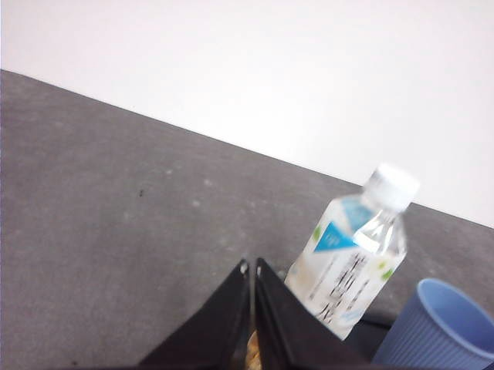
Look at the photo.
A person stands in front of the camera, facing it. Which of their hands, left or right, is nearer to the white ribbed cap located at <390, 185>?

Left

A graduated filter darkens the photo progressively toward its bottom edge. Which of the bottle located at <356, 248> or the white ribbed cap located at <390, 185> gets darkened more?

The bottle

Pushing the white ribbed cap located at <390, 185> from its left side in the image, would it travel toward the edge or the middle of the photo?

The edge

